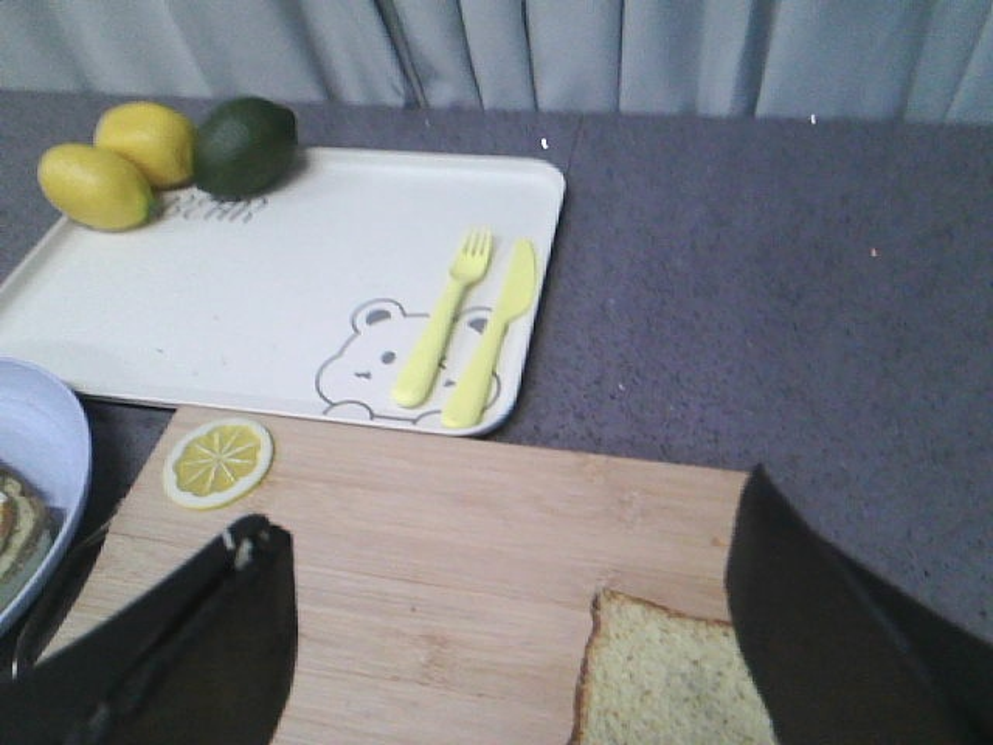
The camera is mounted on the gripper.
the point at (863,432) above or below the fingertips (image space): above
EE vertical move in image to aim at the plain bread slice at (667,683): down
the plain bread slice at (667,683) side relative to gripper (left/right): right
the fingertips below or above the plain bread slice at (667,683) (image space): above
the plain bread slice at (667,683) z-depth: 32cm
